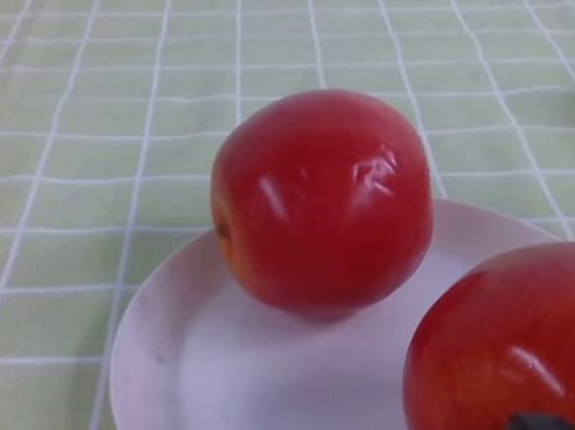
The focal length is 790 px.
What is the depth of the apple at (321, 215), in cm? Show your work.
Actual size ≈ 7.7 cm
Endpoints: (308, 90), (333, 315)
Size in pixels = √((333 − 308)² + (315 − 90)²) = 226 px
Depth = focal length × actual size ÷ size in pixels = 790 × 7.7 ÷ 226 = 26.9 cm
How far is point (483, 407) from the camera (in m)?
0.191
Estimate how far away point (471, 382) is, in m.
0.193
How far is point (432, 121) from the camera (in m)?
0.420
